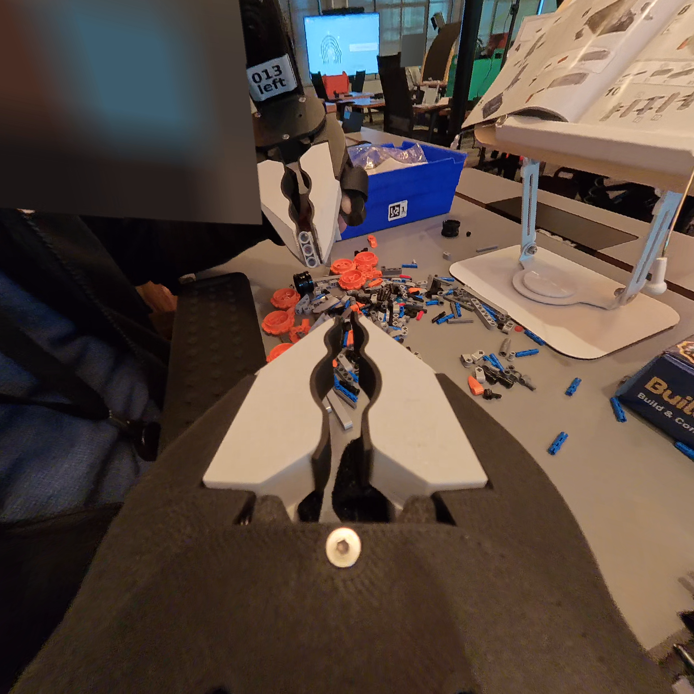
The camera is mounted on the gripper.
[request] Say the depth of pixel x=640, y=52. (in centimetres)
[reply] 24.8 centimetres
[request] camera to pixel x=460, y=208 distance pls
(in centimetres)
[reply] 61.6 centimetres
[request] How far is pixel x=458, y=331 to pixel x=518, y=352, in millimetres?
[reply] 65 millimetres
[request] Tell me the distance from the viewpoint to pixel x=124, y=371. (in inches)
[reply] 10.1 inches
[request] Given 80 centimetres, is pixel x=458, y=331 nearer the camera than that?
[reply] yep
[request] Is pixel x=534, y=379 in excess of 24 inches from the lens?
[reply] nope
